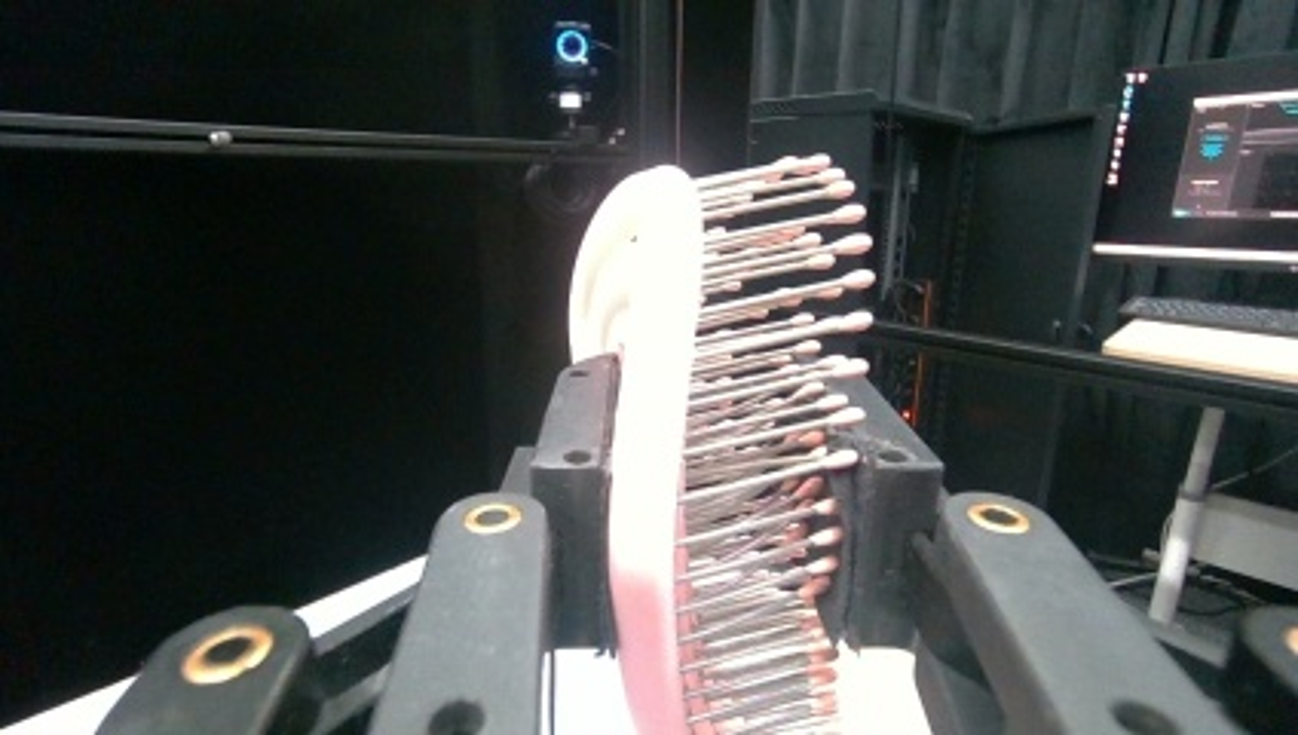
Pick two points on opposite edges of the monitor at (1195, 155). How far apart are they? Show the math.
True size ≈ 35.0 cm
Edge pixels: (1195, 65), (1195, 264)
Apparent size = 264 - 65 = 199 px
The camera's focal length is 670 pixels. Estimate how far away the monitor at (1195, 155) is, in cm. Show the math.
Depth = focal length · true size / apparent size = 670 · 35.0 / 199 = 117.8 cm
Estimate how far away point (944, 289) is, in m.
1.782
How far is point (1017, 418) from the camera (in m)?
1.550
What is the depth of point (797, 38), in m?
1.995
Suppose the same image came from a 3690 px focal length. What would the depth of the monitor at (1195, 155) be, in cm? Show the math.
Depth = focal length · true size / apparent size = 3690 · 35.0 / 199 = 649.0 cm
